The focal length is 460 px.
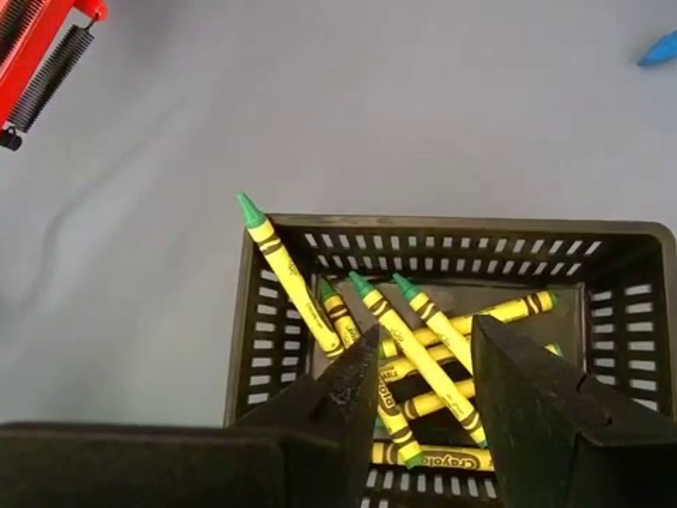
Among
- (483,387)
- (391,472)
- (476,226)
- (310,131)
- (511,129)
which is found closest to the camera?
(483,387)

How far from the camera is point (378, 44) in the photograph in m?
0.242

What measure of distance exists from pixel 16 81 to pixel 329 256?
156 mm

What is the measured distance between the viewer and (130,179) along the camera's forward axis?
0.254m

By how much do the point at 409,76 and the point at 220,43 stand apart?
10.9 cm

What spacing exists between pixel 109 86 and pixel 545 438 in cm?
28.7

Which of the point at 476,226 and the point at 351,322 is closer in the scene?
the point at 476,226

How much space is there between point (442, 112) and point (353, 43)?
63 millimetres

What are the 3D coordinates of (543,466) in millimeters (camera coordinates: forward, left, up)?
(65, -30, -31)

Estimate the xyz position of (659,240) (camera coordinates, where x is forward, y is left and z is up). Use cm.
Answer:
(14.8, -11.0, 0.5)

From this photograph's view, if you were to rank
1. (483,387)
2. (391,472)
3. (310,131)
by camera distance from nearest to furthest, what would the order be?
(483,387), (391,472), (310,131)

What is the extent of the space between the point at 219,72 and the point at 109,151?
0.074 meters

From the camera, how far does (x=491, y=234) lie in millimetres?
164

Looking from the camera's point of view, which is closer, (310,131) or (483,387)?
(483,387)

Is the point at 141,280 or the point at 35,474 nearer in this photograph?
the point at 35,474

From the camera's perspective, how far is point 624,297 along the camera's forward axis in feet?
0.552

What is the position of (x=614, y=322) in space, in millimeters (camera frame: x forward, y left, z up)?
(174, -111, -27)

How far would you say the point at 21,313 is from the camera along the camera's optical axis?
9.87 inches

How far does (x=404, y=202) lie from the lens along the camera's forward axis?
0.731 feet

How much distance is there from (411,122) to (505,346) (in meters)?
0.169

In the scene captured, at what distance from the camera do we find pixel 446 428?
0.647 feet

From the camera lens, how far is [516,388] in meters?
0.074

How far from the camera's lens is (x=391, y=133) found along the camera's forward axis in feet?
0.757
